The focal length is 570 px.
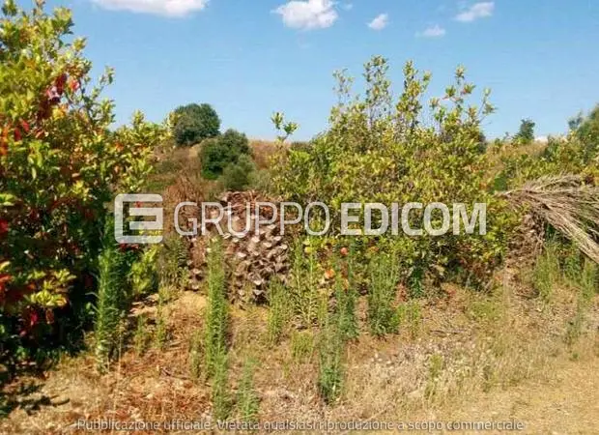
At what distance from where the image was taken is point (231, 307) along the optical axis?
511cm

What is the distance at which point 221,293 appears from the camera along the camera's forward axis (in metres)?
4.05

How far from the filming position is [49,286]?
3438 millimetres

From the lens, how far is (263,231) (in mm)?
5383

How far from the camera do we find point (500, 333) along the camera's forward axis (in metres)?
4.96

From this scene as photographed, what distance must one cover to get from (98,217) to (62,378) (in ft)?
3.76

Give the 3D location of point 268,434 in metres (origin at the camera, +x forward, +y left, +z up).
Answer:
(3.29, 0.18, -1.25)

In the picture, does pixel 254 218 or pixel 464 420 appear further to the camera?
pixel 254 218

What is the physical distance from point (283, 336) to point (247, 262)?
0.89 m

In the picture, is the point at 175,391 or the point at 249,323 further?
the point at 249,323

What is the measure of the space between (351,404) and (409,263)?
2.46 meters

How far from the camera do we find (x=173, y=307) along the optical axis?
495cm

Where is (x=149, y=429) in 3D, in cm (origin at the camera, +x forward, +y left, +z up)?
(324, 85, -120)

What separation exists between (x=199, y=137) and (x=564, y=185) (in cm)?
2842

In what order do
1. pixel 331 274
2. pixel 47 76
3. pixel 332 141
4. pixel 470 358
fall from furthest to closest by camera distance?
1. pixel 332 141
2. pixel 331 274
3. pixel 470 358
4. pixel 47 76

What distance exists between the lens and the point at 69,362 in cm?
381

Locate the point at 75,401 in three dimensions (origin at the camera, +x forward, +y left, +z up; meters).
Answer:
(3.43, 1.34, -1.10)

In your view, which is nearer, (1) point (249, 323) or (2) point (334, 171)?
(1) point (249, 323)

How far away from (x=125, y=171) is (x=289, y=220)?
1.88 meters

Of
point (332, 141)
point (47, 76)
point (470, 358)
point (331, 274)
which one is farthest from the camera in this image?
point (332, 141)

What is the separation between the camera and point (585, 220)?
23.7 feet

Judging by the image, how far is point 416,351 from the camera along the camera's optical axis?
4566mm

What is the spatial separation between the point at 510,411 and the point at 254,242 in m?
2.57
